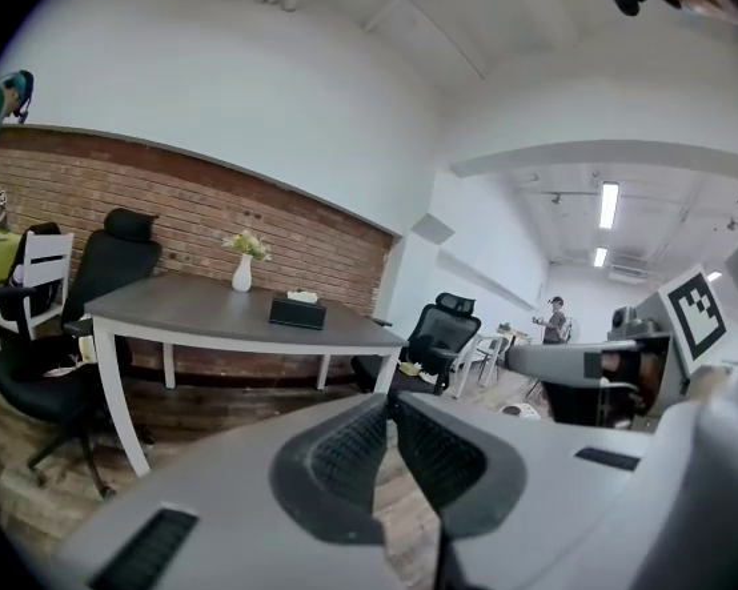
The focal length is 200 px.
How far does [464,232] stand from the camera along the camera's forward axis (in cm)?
210.0

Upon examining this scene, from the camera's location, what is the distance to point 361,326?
1036 millimetres

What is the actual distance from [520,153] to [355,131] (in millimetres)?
1220

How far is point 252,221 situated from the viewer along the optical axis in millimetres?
1178

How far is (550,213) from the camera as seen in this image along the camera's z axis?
110.01 inches

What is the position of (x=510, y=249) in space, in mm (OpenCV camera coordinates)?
(2420, -800, 2908)

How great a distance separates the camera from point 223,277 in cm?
115.0

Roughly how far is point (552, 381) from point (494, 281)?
3.237 m

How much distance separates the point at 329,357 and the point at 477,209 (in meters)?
2.389

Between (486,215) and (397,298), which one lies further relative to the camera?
(486,215)

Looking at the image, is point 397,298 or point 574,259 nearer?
point 397,298

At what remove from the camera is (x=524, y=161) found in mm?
1087

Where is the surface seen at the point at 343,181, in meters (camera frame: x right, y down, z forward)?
(-0.193, -0.786, 1.297)

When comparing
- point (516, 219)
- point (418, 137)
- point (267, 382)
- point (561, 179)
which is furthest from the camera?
point (516, 219)

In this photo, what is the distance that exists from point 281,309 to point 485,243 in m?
2.641

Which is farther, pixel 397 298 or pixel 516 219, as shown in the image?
pixel 516 219

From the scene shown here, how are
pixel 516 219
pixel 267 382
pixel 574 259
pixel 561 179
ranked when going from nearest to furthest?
pixel 267 382
pixel 561 179
pixel 516 219
pixel 574 259

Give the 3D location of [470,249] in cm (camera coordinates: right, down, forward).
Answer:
(123.7, -56.5, 223.1)

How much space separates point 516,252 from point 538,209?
1.032m

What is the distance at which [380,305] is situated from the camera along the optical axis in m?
1.756

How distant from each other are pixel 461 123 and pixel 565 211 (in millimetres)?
2895

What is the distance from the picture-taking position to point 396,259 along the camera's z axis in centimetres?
169.4

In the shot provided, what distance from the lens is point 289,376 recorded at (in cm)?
149.9
